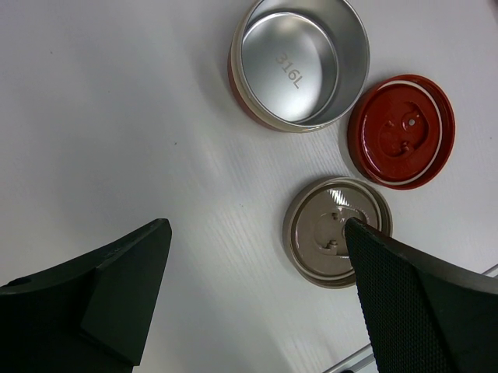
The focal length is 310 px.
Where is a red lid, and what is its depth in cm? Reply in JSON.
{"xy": [401, 122], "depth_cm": 31.7}
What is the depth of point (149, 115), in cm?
26.4
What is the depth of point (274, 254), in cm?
30.7
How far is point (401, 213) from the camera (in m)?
0.34
